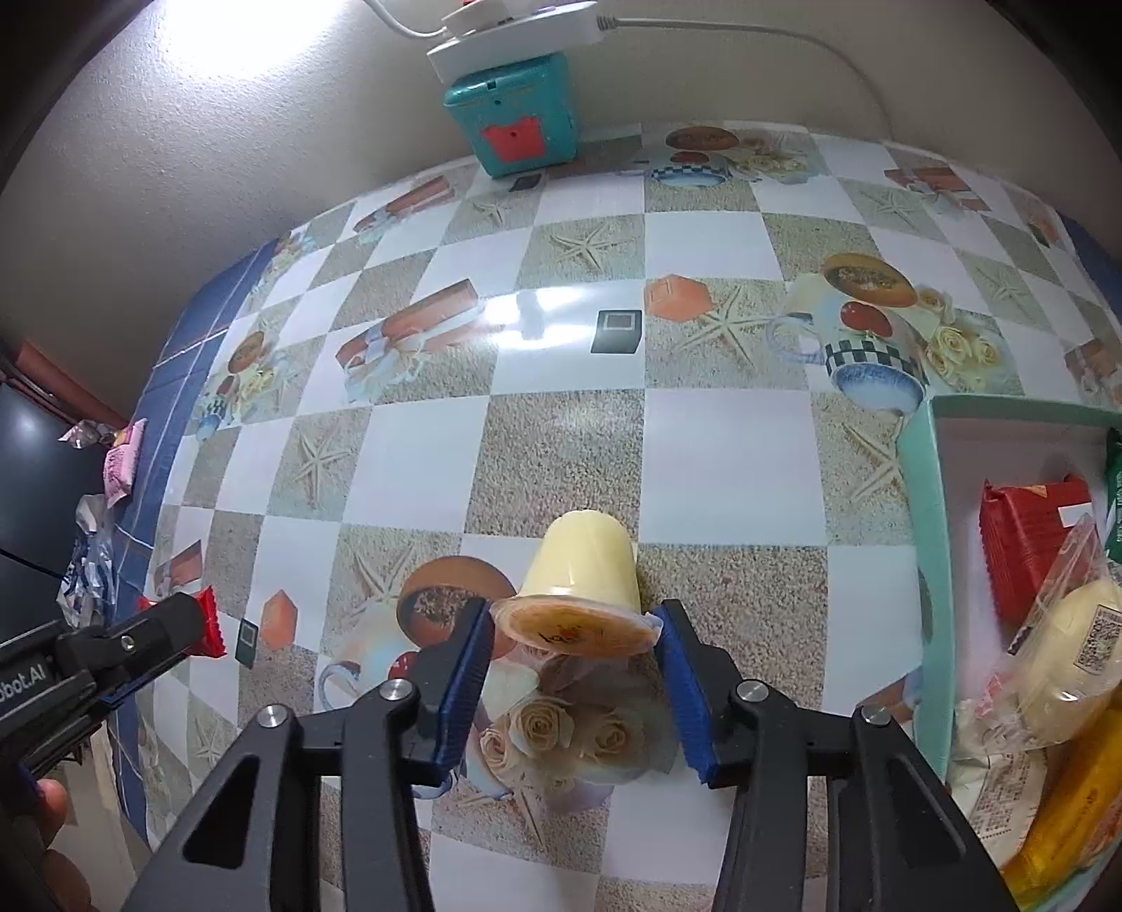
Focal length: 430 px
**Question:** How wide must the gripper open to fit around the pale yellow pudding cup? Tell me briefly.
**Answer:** The pale yellow pudding cup: about 4.1 centimeters.

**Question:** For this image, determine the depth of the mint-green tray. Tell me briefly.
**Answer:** That's 10.6 centimeters.

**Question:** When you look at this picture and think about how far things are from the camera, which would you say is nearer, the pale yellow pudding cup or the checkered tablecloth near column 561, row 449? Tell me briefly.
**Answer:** the pale yellow pudding cup

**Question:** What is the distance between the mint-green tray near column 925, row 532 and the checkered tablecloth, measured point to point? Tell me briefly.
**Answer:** approx 13.7 centimeters

